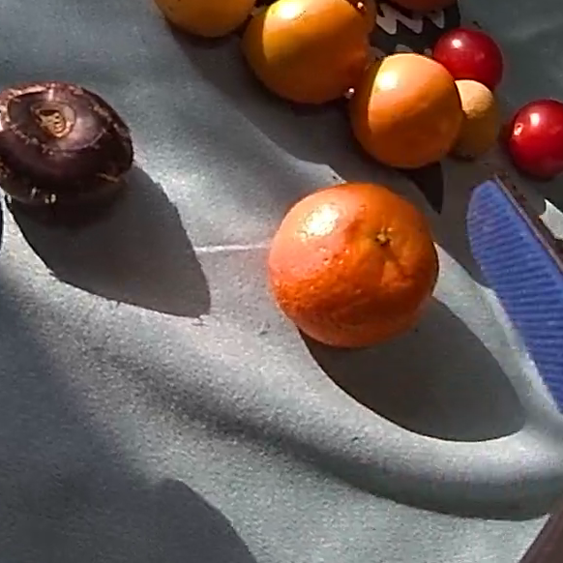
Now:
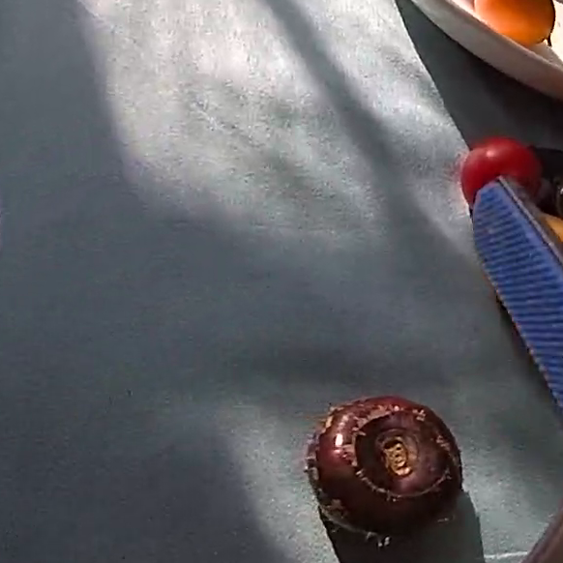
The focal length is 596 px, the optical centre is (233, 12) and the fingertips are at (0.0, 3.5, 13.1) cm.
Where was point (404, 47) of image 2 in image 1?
out of view
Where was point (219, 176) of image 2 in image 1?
out of view
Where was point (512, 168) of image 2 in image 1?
out of view
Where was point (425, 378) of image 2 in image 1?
[96, 80]
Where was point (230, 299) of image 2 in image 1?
out of view
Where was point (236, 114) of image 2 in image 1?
out of view
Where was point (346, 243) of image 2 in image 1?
out of view
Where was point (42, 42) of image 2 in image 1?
out of view
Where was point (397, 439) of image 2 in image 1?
[56, 109]
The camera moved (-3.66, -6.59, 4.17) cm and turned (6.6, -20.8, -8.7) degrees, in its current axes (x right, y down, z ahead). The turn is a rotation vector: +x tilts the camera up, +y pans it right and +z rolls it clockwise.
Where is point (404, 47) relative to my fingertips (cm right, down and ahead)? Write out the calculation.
Match in image 1: out of view, so can't triangulate
Depth by eye ≈ 25.2 cm
Right of the camera ≈ 7.5 cm
Down from the camera ≈ 1.6 cm
Offset = (right, down, depth) − fingertips = (7.5, 1.6, 25.2) − (0.0, 3.5, 13.1) = (7.5, -1.9, 12.1) cm
Would closing now pinch that exact spot? no
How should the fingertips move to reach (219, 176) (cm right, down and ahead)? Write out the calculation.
Match in image 1: out of view, so can't triangulate
Depth by eye ≈ 19.0 cm
Right of the camera ≈ -0.5 cm
Down from the camera ≈ 5.4 cm
Offset = (right, down, depth) − fingertips = (-0.5, 5.4, 19.0) − (0.0, 3.5, 13.1) = (-0.5, 1.9, 5.9) cm
Would closing now pinch that exact spot? no
